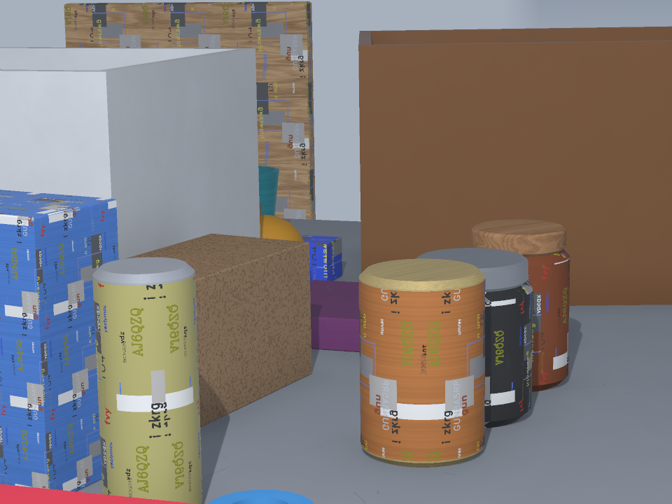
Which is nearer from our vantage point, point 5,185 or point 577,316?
point 5,185

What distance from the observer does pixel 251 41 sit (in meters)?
3.537

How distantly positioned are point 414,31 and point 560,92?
27.6cm

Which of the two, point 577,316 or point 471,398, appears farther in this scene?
point 577,316

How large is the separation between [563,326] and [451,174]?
265 mm

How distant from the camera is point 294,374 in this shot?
1052 millimetres

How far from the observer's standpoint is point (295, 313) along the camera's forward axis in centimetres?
104.6

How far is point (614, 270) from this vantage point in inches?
49.84

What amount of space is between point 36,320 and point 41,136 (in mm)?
232

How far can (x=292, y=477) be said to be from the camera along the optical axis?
85.9 centimetres

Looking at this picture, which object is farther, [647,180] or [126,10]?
[126,10]

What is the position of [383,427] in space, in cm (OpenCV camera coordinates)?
(2.8, 10.1, 87.3)

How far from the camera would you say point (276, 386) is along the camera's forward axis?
1031mm

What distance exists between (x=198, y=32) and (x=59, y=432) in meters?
2.822

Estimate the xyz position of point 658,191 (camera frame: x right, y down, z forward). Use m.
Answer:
(0.267, -0.050, 1.253)

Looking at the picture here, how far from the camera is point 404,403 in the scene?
86.4 centimetres

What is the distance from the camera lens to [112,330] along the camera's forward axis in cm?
77.1
